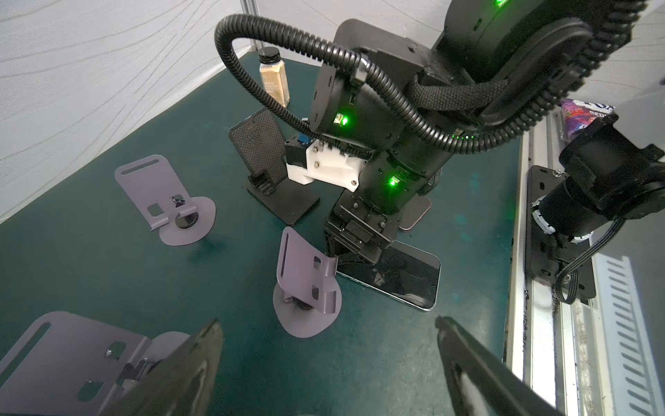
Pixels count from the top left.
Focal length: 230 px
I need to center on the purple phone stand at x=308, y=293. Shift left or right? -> left
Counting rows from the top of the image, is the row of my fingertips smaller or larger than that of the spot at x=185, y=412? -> smaller
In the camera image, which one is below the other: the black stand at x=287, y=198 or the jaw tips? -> the jaw tips
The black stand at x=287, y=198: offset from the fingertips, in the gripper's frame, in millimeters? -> left: 61 mm / down: 78 mm / forward: 275 mm
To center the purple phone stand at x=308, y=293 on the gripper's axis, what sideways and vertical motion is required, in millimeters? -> left: 17 mm / down: 91 mm
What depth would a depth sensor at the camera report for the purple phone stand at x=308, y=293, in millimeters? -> 227 mm
